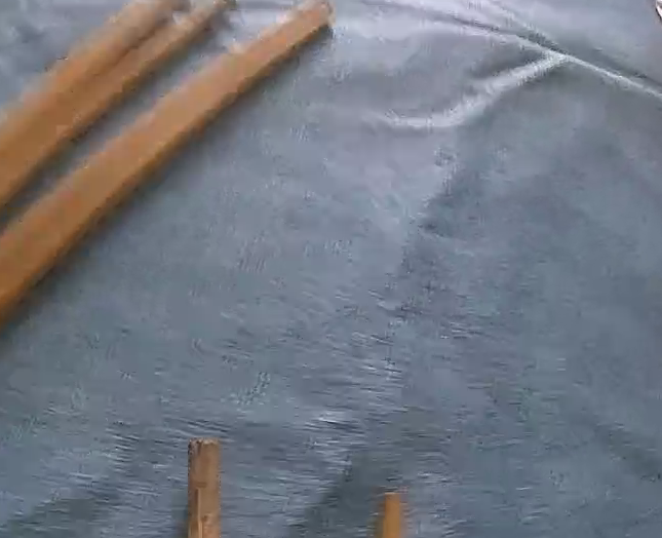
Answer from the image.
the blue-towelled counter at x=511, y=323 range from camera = 17 centimeters
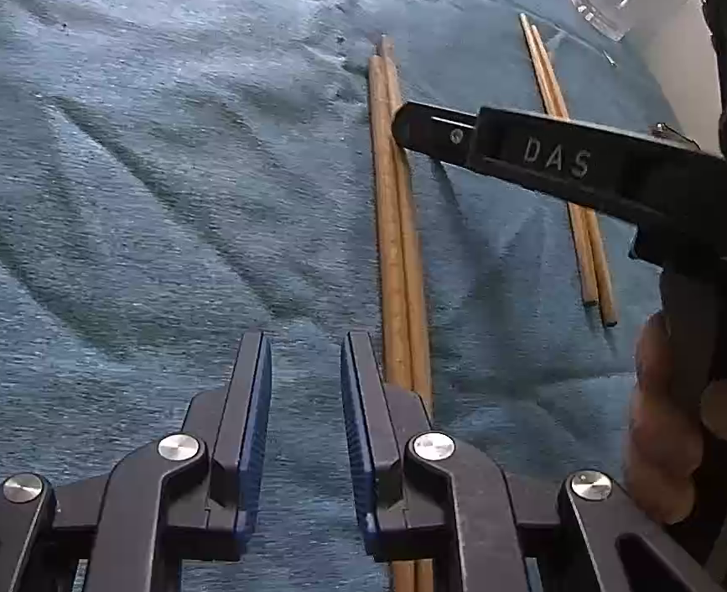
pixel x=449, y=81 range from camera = 25 centimeters
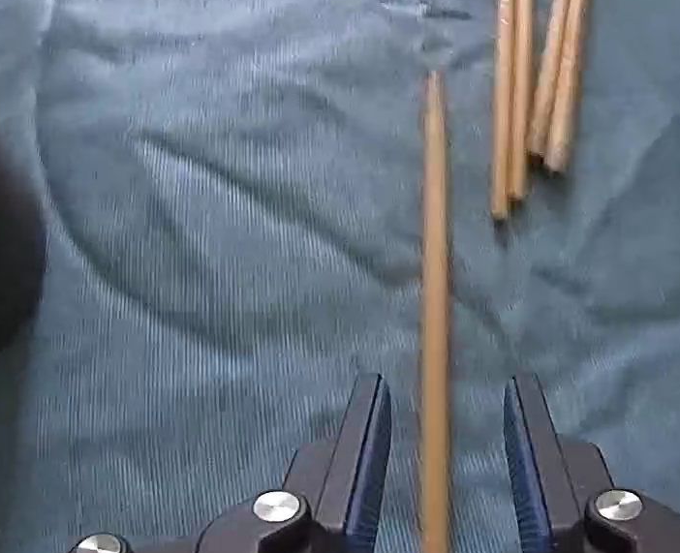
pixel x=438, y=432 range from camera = 16 centimeters
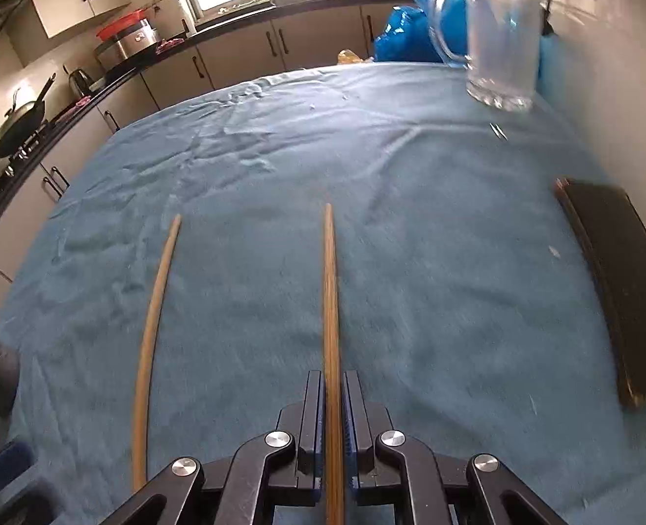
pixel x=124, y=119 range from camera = 108 centimeters
